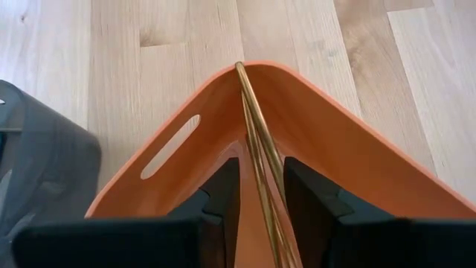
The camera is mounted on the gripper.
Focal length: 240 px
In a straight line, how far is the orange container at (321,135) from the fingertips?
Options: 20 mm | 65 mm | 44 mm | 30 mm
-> 65 mm
